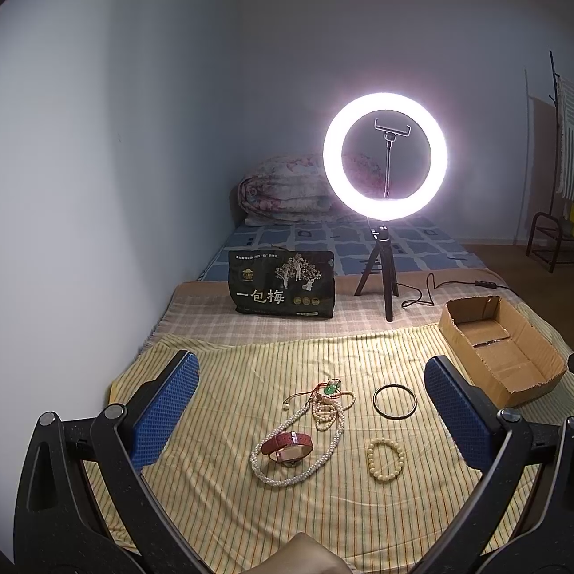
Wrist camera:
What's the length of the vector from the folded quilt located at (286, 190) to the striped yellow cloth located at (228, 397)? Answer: 1043 mm
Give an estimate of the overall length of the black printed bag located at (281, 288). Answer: 242 mm
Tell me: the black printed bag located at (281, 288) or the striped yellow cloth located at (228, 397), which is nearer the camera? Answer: the striped yellow cloth
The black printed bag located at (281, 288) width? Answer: 149 mm
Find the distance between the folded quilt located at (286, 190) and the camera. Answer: 1254 mm
